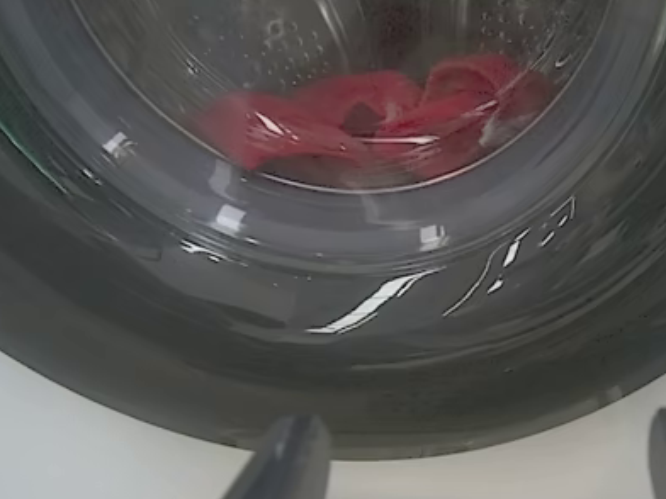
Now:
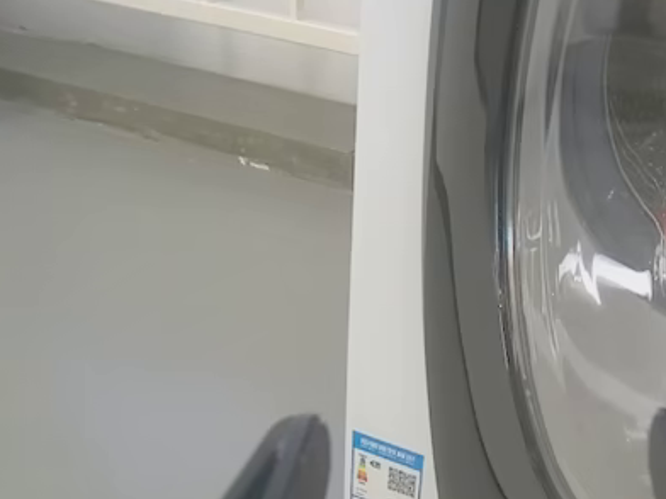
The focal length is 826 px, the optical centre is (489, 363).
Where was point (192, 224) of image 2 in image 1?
out of view
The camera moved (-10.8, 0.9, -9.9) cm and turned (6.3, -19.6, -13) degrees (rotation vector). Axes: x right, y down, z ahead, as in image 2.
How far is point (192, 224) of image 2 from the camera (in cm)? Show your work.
Match in image 1: out of view, so can't triangulate
Depth ~ 132.7 cm
